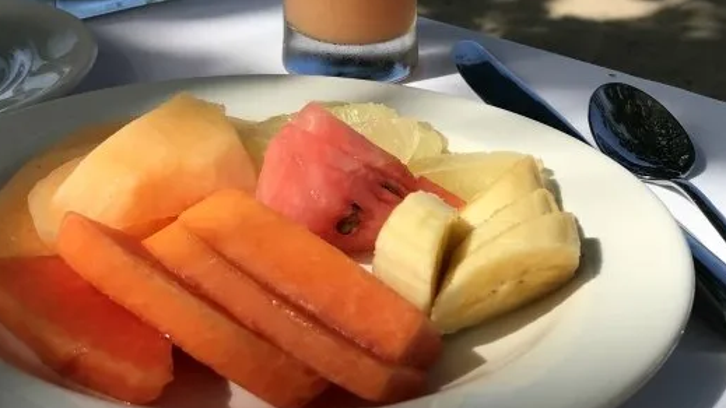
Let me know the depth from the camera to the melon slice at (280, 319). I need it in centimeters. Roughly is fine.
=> I'd estimate 42 cm.
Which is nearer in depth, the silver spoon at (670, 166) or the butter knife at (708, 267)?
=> The butter knife sits closer.
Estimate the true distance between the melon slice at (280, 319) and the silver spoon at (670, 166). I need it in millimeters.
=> Best guess: 190 mm.
